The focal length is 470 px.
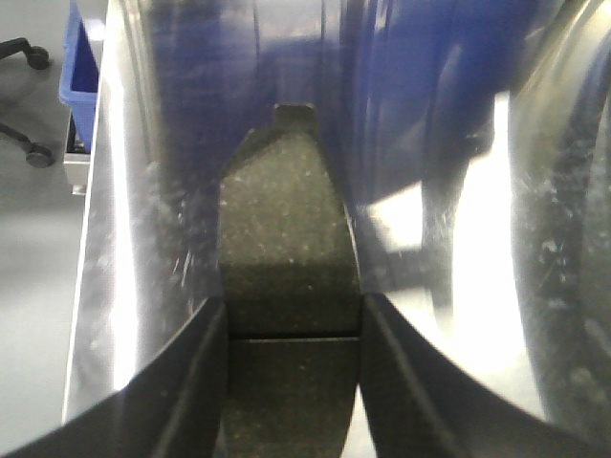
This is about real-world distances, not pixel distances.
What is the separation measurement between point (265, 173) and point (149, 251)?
22.7 cm

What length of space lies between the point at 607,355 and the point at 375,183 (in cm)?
19.2

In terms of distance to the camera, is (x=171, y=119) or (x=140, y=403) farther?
(x=171, y=119)

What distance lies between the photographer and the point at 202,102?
0.388m

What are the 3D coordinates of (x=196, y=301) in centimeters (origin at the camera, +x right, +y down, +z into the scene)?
(-7.0, 4.7, 30.3)

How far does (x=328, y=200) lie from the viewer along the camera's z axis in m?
0.114

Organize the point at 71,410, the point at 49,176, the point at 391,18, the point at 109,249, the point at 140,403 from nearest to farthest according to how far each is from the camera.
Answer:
the point at 140,403, the point at 71,410, the point at 109,249, the point at 391,18, the point at 49,176

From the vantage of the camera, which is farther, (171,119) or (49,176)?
(49,176)

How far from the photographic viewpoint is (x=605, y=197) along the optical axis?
15.24 inches

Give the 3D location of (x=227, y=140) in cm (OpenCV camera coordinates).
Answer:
(-6.3, -7.1, 37.2)

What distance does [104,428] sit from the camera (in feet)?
0.212

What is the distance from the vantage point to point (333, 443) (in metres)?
0.125

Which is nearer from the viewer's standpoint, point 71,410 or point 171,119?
point 71,410

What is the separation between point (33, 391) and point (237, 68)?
92.3 centimetres

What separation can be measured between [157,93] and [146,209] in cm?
11.5

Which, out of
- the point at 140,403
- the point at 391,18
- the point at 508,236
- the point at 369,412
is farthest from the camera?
the point at 391,18

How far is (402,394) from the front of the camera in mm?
83

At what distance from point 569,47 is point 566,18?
0.165 feet

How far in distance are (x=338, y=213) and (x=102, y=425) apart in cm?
6.8

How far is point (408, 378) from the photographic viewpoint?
3.16 inches

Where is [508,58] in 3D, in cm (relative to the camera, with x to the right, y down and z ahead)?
(19.8, -16.7, 46.3)

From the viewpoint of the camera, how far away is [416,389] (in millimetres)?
76

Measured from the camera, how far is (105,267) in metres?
0.309
